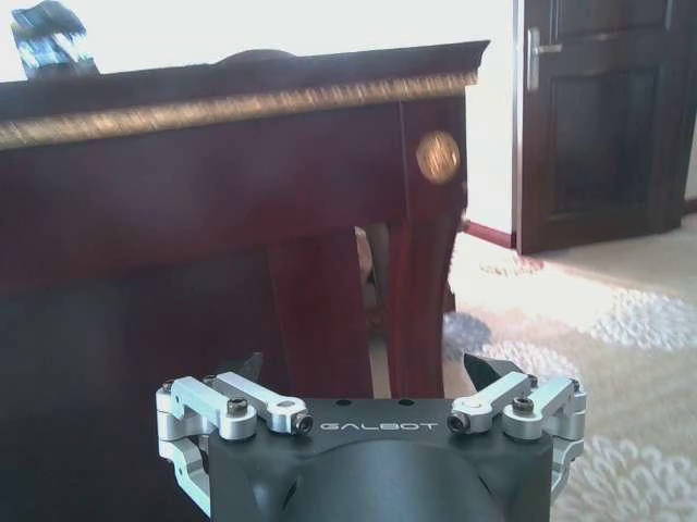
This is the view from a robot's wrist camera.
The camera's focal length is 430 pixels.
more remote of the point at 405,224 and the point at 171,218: The point at 405,224.
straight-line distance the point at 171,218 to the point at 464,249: 2.056 m.
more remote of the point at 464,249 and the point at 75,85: The point at 464,249.
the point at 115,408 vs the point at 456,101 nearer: The point at 456,101.
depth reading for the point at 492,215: 2.243 m.
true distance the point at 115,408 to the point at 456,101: 0.788 m.
